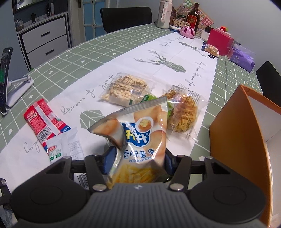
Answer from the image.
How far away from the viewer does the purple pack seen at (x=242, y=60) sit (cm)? About 48 centimeters from the camera.
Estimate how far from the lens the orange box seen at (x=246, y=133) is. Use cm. Its depth is about 12 centimeters.
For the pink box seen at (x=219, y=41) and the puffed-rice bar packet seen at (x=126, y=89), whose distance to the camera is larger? The pink box, by depth.
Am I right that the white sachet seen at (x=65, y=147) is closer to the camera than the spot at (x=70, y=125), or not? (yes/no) Yes.
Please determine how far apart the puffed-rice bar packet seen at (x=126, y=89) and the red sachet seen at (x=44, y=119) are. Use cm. It's about 17 centimeters.
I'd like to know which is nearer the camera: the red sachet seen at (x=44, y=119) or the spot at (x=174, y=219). The spot at (x=174, y=219) is nearer the lens.
